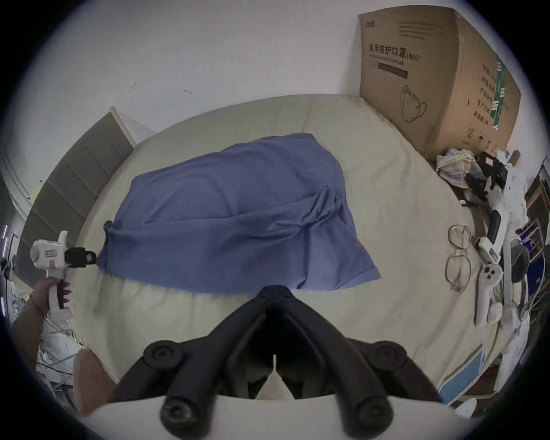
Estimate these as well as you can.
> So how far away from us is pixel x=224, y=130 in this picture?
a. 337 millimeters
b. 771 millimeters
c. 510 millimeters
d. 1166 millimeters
c
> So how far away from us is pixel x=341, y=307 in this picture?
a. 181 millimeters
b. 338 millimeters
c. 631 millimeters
a
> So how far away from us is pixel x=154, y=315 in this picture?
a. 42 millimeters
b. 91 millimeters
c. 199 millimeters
c
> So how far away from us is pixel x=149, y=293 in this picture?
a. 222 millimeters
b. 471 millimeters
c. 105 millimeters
a
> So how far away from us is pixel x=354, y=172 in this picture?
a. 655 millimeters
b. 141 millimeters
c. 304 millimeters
c
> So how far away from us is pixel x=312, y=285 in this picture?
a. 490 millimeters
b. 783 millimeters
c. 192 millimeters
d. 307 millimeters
c
